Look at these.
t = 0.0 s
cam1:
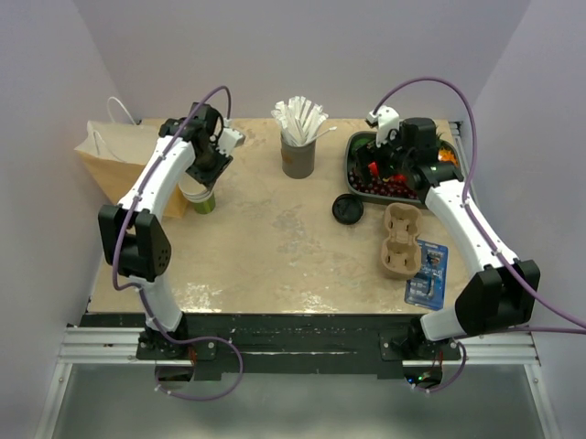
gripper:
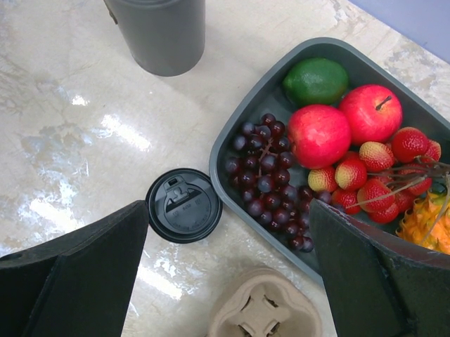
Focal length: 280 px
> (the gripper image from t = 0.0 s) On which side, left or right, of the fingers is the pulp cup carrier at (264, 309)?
right
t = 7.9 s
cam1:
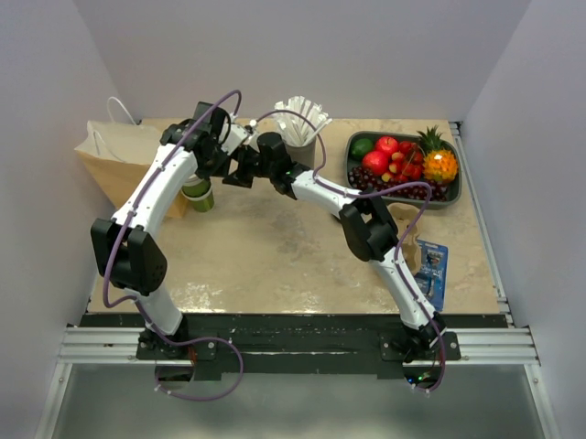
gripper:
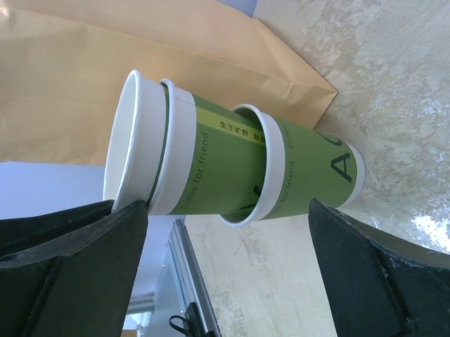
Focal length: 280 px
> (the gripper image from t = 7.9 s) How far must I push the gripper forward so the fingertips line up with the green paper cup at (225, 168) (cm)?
approximately 1.8 centimetres
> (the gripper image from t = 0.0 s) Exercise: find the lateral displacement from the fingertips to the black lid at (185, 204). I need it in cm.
left 5.5 centimetres
